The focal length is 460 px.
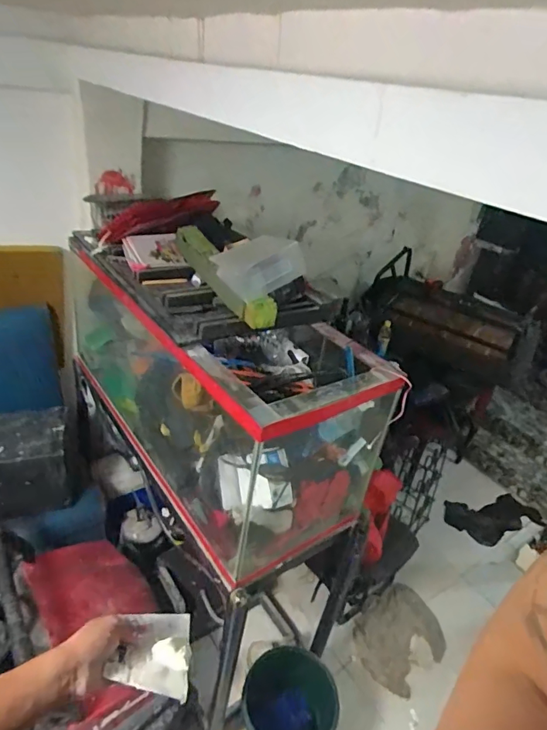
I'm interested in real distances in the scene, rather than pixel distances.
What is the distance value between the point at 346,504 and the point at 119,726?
0.932 m

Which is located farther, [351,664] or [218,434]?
[351,664]

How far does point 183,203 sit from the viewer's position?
185.9cm

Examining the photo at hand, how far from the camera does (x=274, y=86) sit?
0.773 m

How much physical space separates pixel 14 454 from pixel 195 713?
1207mm

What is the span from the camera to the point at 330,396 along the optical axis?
1.077 m

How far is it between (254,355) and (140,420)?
0.625 meters

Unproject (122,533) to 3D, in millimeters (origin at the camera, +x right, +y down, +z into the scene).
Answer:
(-748, 832, 2270)

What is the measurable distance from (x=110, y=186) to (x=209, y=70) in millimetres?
1252

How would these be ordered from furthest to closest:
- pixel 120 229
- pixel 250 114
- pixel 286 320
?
pixel 120 229 > pixel 286 320 > pixel 250 114

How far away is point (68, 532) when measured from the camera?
6.711 ft

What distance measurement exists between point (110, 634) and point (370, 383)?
0.800 meters

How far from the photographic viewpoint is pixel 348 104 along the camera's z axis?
0.700 metres

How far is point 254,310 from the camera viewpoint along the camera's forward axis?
1.222 metres

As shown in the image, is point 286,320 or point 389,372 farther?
point 286,320

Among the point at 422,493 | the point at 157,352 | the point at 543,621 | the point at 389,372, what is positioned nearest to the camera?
the point at 543,621

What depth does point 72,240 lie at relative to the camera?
2.053m

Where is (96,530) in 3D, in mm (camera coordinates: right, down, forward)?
(-804, 751, 2084)

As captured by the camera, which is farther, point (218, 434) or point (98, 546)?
point (98, 546)

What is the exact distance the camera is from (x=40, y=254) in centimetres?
221.8

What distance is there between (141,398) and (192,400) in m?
0.609

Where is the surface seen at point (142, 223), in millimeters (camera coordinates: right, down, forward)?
(-529, -569, 1849)

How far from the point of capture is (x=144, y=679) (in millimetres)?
552
